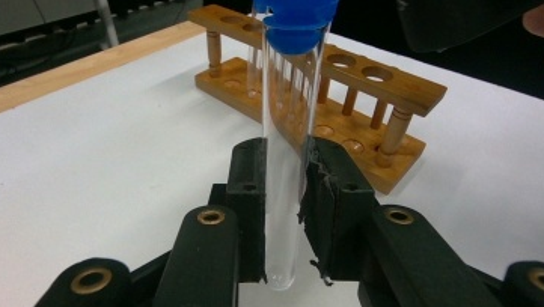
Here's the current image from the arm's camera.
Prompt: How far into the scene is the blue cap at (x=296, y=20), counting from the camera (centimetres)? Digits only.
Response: 6.0

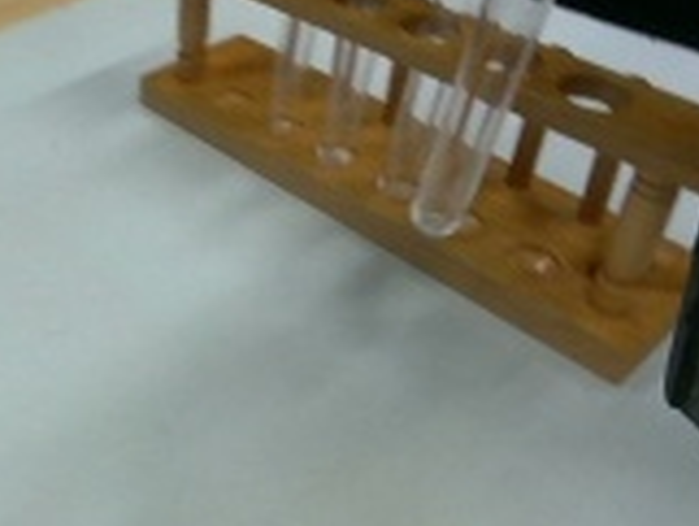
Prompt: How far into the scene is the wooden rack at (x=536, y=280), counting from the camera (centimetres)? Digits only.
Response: 35.2

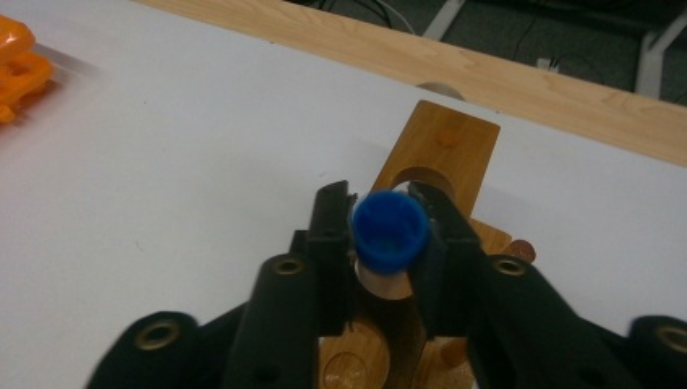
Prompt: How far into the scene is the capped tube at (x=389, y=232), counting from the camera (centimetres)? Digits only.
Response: 8.6

